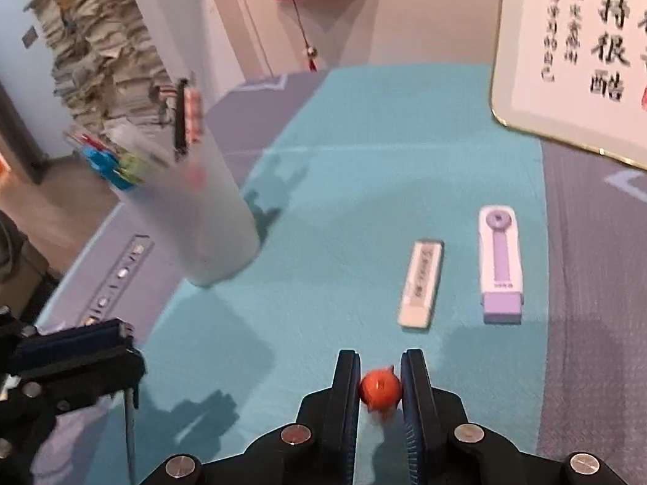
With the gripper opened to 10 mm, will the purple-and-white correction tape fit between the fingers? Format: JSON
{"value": false}
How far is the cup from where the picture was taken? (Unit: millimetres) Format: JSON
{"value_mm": 213}
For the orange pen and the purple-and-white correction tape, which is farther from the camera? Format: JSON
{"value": "purple-and-white correction tape"}
